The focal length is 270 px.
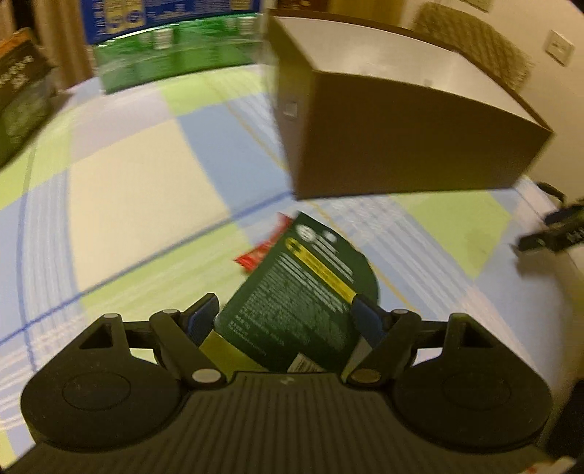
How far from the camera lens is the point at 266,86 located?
0.327 m

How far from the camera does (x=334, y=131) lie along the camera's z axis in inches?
7.18

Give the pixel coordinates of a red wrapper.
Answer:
[264,248]

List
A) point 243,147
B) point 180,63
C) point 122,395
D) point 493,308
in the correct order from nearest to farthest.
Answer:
point 122,395
point 493,308
point 243,147
point 180,63

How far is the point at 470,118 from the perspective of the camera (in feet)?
0.606

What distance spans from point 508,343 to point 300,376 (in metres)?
0.232

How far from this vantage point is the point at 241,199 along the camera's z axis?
9.07 inches

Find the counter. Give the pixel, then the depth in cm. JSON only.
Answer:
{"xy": [146, 175], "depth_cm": 23.4}

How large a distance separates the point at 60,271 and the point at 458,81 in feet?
1.984

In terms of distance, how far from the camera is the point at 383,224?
9.15 inches

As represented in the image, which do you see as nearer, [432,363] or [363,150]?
[432,363]

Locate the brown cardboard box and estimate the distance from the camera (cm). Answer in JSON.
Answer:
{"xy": [401, 138], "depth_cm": 19.7}

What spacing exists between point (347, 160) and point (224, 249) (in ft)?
0.391

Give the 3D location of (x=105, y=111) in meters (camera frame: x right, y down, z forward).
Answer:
(-0.260, -0.173, 0.293)

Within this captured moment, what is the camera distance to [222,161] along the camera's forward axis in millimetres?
254

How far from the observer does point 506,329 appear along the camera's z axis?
0.177 m

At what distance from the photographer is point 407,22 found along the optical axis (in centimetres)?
65.3

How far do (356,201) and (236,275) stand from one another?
129 mm

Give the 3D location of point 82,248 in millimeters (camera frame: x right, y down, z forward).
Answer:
(-174, 13, 182)

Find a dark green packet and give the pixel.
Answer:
(303, 291)

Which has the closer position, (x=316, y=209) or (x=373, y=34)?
(x=316, y=209)
